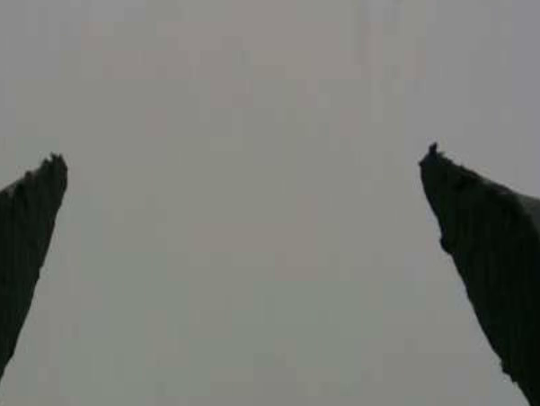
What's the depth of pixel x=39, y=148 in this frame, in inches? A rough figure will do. Its depth is about 17in.
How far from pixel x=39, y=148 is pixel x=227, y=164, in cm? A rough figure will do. Looks like 20cm.
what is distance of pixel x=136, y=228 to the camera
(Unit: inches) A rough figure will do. That's 17in.
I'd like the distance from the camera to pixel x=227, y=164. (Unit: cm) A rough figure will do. Looks like 41cm.
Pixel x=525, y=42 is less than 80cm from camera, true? yes
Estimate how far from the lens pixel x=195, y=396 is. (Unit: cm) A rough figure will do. Roughly 43cm from the viewpoint.
